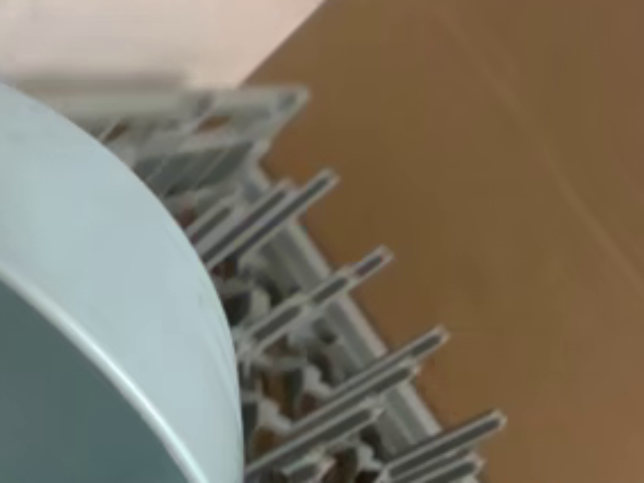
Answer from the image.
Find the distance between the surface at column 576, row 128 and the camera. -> 48.5cm.
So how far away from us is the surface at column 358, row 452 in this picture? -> 40.5cm.
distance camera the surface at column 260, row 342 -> 38.5cm.
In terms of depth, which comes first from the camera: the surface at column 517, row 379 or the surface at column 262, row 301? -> The surface at column 262, row 301.
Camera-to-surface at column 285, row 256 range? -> 46.0cm.
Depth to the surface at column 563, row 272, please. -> 50.3cm.
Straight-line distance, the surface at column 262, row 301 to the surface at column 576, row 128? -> 22.8cm.
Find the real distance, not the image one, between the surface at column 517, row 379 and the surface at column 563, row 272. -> 8.1cm.
